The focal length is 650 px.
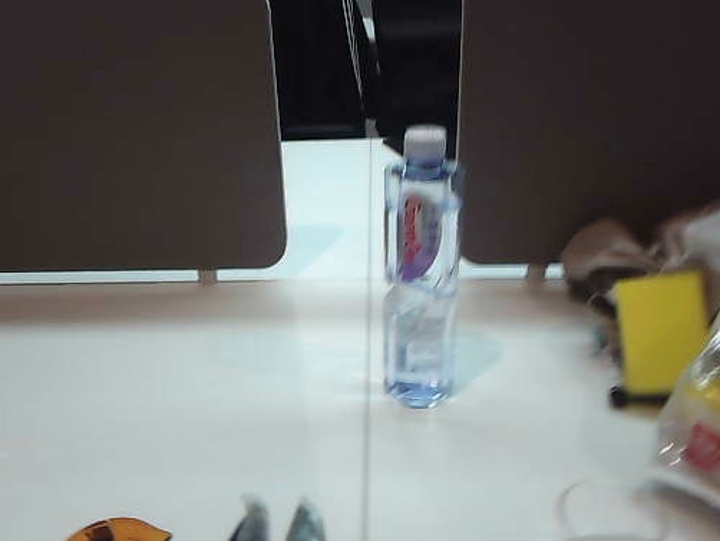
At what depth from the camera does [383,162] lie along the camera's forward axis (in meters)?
1.281

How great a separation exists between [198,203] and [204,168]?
4.2cm

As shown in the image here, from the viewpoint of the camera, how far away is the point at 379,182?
1.166 metres

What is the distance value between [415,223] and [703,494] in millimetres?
272

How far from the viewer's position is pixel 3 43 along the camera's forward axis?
0.666 m

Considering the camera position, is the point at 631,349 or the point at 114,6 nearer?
the point at 631,349

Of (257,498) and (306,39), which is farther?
(306,39)

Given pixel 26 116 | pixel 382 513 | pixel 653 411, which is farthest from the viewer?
pixel 26 116

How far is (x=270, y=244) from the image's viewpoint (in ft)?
2.505

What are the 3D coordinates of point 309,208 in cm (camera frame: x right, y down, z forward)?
(-8.2, -9.9, 104.3)

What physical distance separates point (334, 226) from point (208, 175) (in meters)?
0.283

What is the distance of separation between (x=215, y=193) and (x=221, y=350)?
7.35 inches

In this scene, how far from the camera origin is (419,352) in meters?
0.552

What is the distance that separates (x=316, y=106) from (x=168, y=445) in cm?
200.7

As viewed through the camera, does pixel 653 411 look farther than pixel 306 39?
No

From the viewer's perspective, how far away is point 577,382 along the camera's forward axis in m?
0.603

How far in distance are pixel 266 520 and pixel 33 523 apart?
16.3 cm

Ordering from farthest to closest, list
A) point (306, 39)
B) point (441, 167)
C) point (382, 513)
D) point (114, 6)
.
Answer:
point (306, 39) > point (114, 6) > point (441, 167) > point (382, 513)

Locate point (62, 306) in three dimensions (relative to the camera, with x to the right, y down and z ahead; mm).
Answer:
(-348, 42, 756)

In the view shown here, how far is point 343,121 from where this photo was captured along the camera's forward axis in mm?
2415

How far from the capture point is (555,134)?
698 mm

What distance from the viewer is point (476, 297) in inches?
29.79

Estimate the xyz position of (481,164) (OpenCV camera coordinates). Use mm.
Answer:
(133, -116, 717)
